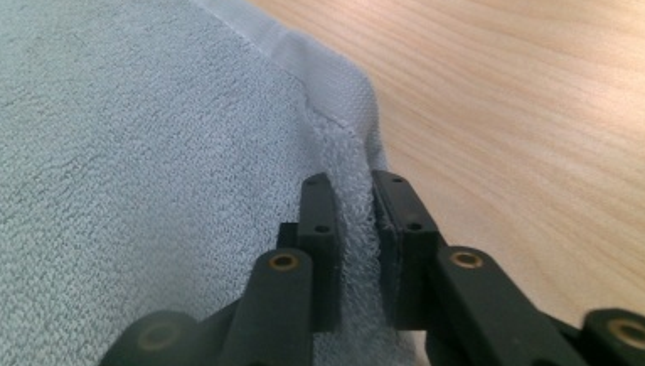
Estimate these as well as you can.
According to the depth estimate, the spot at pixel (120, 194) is 106 mm from the camera.
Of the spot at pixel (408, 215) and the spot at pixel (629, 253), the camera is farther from the spot at pixel (629, 253).
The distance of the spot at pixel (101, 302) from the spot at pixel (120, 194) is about 31 mm.
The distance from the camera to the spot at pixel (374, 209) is 87 mm.
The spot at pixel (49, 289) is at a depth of 93 mm.
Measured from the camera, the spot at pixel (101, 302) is 92 mm away.
